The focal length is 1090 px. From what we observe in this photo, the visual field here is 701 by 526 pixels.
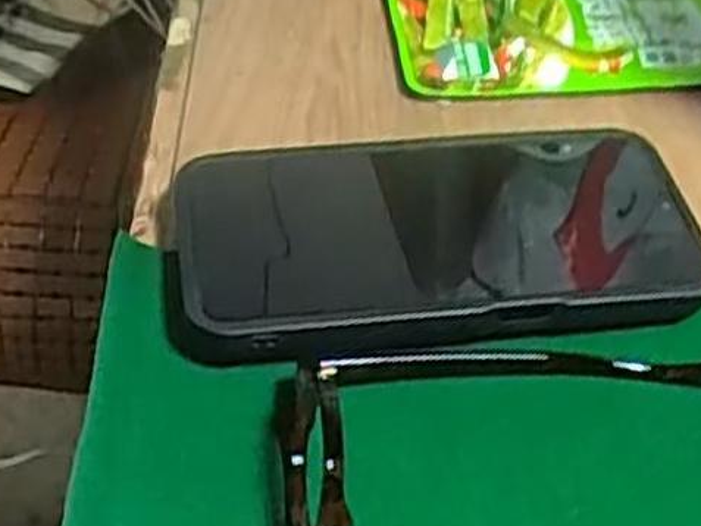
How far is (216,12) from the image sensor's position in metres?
0.440

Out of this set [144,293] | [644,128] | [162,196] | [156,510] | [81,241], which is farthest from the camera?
[81,241]

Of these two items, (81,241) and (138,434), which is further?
(81,241)

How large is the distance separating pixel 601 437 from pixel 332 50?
0.196 m

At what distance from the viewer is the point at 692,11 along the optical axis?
1.495 feet

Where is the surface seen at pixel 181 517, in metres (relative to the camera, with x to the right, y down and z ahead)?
(-0.046, 0.069, 0.295)

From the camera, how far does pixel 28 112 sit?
95.7 cm

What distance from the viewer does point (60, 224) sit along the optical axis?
86.1 centimetres

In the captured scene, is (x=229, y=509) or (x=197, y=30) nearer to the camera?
(x=229, y=509)

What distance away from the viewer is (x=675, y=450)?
1.055 feet

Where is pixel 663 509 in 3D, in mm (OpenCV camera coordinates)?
(88, 69, 311)

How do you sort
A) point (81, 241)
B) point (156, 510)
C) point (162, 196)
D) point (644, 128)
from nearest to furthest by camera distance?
1. point (156, 510)
2. point (162, 196)
3. point (644, 128)
4. point (81, 241)

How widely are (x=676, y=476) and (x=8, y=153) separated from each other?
75.0cm

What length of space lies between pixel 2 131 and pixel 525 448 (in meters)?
0.754

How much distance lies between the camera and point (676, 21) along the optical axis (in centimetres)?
45.1

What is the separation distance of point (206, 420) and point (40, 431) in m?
0.605

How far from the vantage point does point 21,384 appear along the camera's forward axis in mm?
871

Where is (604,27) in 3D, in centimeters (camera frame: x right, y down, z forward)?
(10.4, -9.7, 44.5)

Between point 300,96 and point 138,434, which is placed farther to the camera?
point 300,96

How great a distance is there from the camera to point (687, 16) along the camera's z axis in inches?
17.83

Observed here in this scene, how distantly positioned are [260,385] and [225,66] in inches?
6.08

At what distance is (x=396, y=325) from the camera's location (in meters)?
0.321

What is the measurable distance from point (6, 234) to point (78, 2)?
235 millimetres
